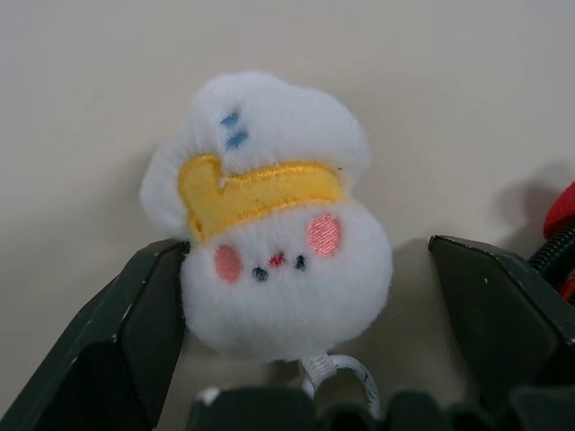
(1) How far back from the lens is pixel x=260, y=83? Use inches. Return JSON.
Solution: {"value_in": 3.5}
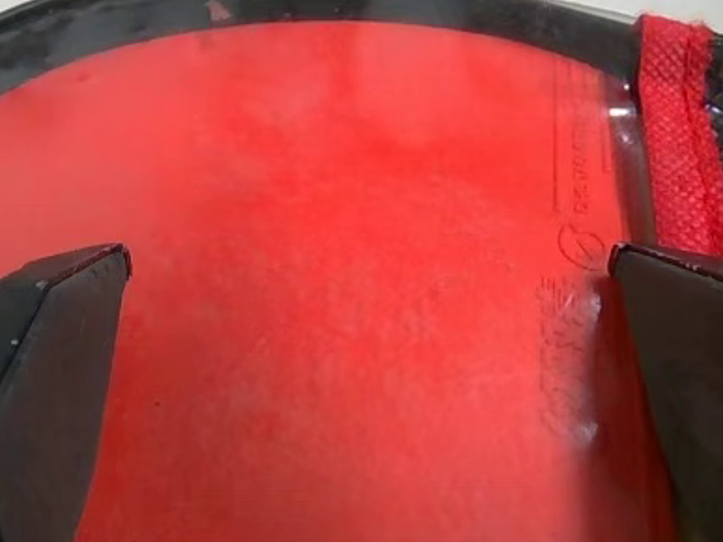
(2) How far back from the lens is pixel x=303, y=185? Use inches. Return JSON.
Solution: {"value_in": 4.8}
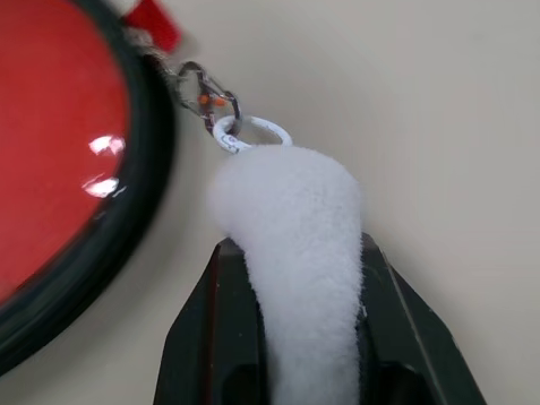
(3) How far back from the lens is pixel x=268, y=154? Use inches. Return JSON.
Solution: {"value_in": 3.5}
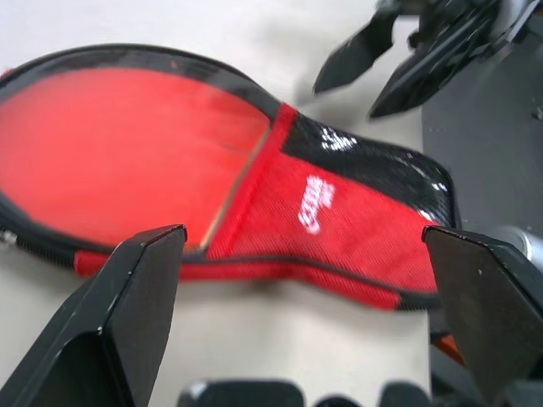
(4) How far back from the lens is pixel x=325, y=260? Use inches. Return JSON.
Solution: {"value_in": 7.2}
